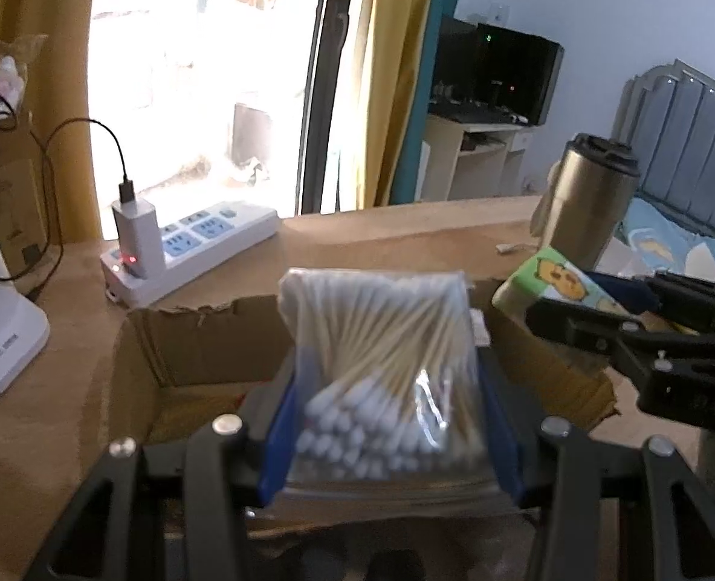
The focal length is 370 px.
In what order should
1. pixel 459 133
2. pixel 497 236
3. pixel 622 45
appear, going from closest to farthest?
pixel 497 236 → pixel 459 133 → pixel 622 45

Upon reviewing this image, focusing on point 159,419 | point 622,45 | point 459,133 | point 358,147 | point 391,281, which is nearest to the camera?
point 391,281

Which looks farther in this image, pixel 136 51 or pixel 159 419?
pixel 136 51

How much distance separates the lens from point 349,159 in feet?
3.373

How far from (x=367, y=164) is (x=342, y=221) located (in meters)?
0.557

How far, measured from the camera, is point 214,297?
12.12 inches

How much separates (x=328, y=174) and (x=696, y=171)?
79.47 inches

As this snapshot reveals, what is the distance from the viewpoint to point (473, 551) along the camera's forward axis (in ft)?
0.518

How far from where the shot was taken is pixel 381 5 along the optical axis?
0.687 meters

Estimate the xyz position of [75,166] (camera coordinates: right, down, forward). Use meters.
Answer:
(-0.358, -0.144, 0.345)

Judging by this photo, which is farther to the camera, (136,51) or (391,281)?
(136,51)

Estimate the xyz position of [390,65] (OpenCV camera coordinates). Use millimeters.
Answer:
(75, -561, 802)

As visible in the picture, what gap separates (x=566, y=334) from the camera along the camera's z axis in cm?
14.0

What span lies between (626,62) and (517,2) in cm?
69.4

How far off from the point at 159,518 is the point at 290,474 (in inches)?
1.62

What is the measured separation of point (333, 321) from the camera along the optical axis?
0.378ft

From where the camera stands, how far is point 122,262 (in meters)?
0.280

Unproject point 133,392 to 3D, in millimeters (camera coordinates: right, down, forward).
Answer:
(-122, 57, 169)

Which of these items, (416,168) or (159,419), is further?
(416,168)

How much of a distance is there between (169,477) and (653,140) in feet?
7.501

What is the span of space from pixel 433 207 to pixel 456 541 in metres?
0.424

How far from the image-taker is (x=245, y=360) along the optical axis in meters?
0.224

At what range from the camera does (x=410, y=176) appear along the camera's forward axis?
3.781 ft
